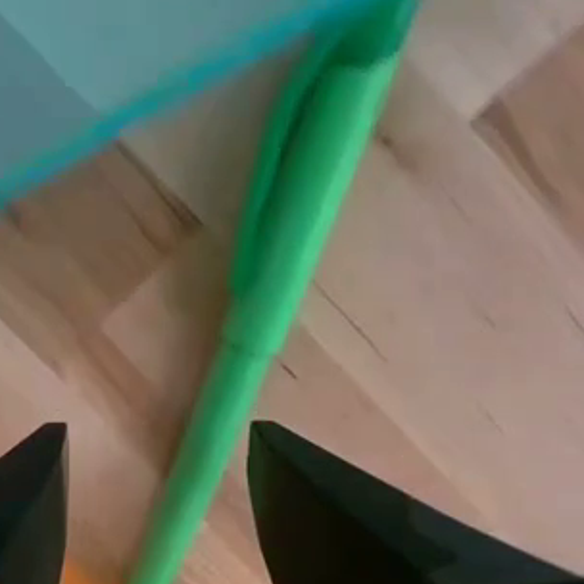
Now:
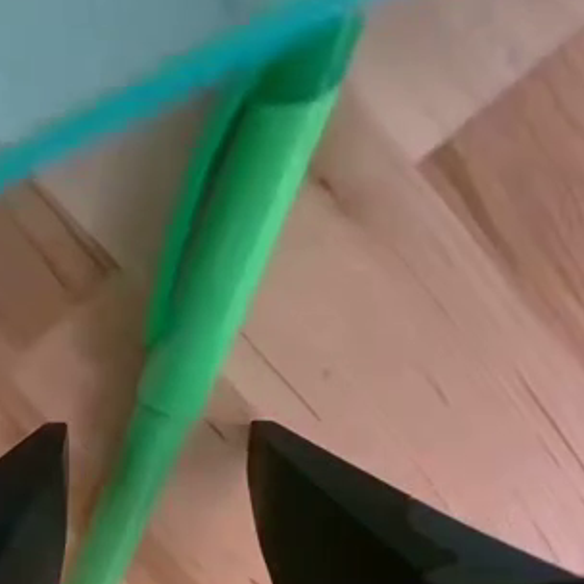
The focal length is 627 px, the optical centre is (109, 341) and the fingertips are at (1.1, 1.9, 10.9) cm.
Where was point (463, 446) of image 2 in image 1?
[519, 380]
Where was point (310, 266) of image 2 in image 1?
[375, 216]
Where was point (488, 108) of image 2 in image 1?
[532, 68]
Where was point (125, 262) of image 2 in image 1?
[207, 219]
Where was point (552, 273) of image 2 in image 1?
out of view
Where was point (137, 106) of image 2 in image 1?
[206, 80]
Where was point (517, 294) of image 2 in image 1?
[564, 234]
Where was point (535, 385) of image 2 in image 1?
[582, 318]
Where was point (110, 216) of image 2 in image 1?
[195, 176]
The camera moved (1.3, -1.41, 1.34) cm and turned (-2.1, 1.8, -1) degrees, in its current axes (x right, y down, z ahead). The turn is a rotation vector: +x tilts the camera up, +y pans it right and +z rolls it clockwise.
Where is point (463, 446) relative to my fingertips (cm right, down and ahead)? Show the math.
Same point in image 1: (519, 380)
Lens distortion: small
Without the rotation = (519, 380) rotated by (2.1, -1.8, 1) degrees = (490, 363)
Disparity in y = 363 - 446 = -83 px
Pixels from centre = 363 - 341 = 22 px
Depth = (focal length * move down - pixels from centre * move ahead) / disparity = (627 * (-1.41) - 22 * 1.34) / (-83) = (-884.07 - 29.48) / (-83) = -913.55 / (-83) = 11.0 cm
Right of the camera = (x - centre x) * depth / focal length = (463 - 109) * 11.0 / 627 = 6.2 cm
Down from the camera = (y - centre y) * depth / focal length = (446 - 341) * 11.0 / 627 = 1.8 cm
Offset = (right, down, depth) - fingertips = (6.2, 1.8, 11.0) - (1.1, 1.9, 10.9) = (5.1, -0.1, 0.1) cm
If I closed now, would that point be between the fingertips? no
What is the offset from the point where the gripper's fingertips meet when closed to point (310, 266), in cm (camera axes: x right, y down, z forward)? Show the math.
Same point in image 1: (375, 216)
Lens distortion: small
Without the rotation = (375, 216) rotated by (2.1, -1.8, 1) degrees = (356, 198)
Disparity in y = 198 - 266 = -68 px
Pixels from centre = 198 - 341 = -143 px
Depth = (focal length * move down - pixels from centre * move ahead) / disparity = (627 * (-1.41) - (-143) * 1.34) / (-68) = (-884.07 - (-191.62)) / (-68) = -692.45 / (-68) = 10.2 cm
Right of the camera = (x - centre x) * depth / focal length = (310 - 109) * 10.2 / 627 = 3.3 cm
Down from the camera = (y - centre y) * depth / focal length = (266 - 341) * 10.2 / 627 = -1.2 cm
Offset = (right, down, depth) - fingertips = (3.3, -1.2, 10.2) - (1.1, 1.9, 10.9) = (2.2, -3.1, -0.7) cm
If I closed now, would that point be between the fingertips? no
